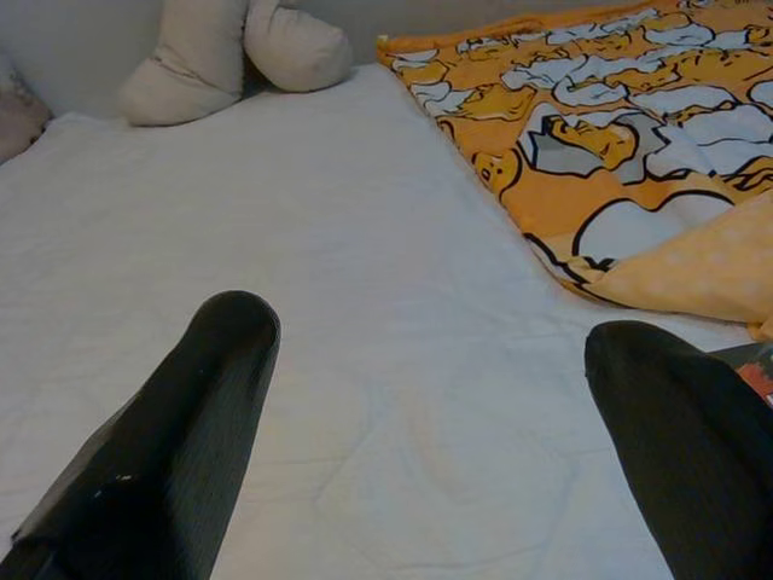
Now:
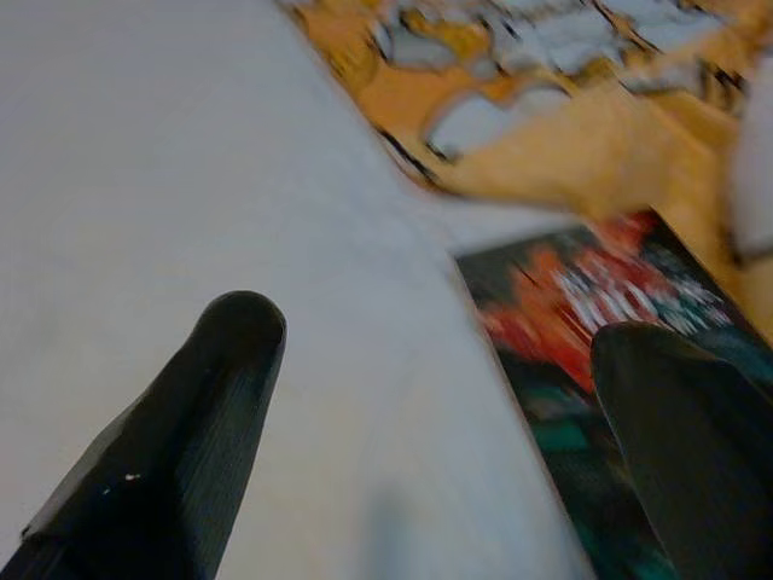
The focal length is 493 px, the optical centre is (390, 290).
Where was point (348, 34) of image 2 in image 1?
[493, 140]
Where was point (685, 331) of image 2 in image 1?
out of view
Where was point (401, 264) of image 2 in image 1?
[553, 369]
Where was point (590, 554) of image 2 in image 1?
out of view
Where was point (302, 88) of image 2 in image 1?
[451, 191]
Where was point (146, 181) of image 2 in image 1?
[315, 276]
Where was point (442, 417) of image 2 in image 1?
[602, 539]
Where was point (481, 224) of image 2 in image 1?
hidden
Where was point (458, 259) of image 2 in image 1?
hidden
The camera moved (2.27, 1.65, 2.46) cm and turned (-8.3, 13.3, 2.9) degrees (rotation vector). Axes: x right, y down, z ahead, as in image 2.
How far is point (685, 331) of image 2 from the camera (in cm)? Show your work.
Match in image 1: out of view, so can't triangulate
Depth ≈ 25.4 cm
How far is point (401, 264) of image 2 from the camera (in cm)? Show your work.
Match in image 1: (553, 369)
Lens distortion: small
Corrected for the turn = (553, 369) rotated by (8.3, -13.3, -2.9) degrees = (434, 290)
Shift in x = 434 − 401 = 33 px
Pixels from centre = 434 − 390 = 44 px
Depth = (focal length × move right − pixels from centre × move ahead) ÷ shift = (493 × 2.27 − 44 × 2.46) ÷ 33 = (1119.11 − 108.24) ÷ 33 = 1010.87 ÷ 33 = 30.6 cm
